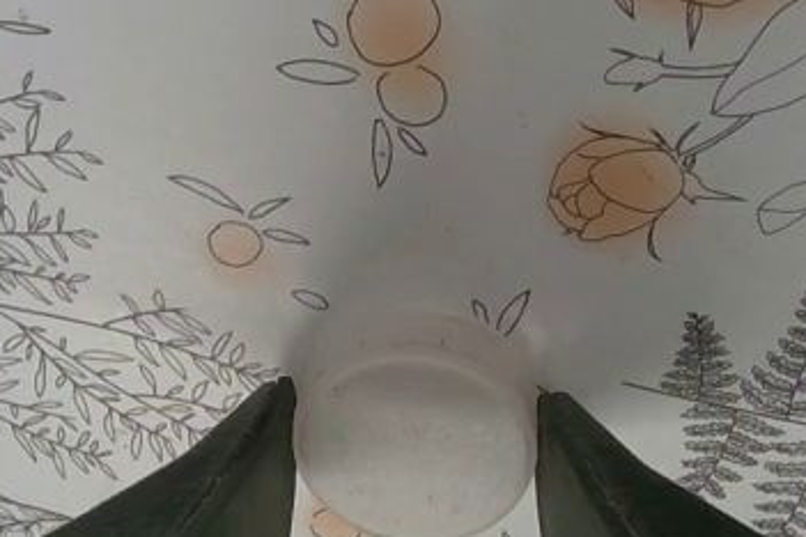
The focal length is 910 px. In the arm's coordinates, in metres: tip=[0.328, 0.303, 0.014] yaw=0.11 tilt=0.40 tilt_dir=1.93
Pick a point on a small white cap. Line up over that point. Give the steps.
Small white cap: pixel (414, 418)
Spot straight below the gripper: (416, 406)
Offset right in the image: about 0.002 m
Offset up in the image: about 0.005 m
Image right, in the arm's axes = (cos(yaw), sin(yaw)) = (cos(0.11), sin(0.11)) = (0.994, 0.110)
Image up, in the arm's axes = (-sin(yaw), cos(yaw)) = (-0.110, 0.994)
Move = offset right * image right + offset up * image up = 0.002 * (0.994, 0.110) + 0.005 * (-0.110, 0.994) = (0.001, 0.005) m
Target = tip + move = (0.328, 0.303) + (0.001, 0.005) = (0.329, 0.308) m
Distance to move = sqrt(0.001^2 + 0.005^2) = 0.005 m
Lined up already (within 0.02 m)? 0.005 < 0.02, so yes
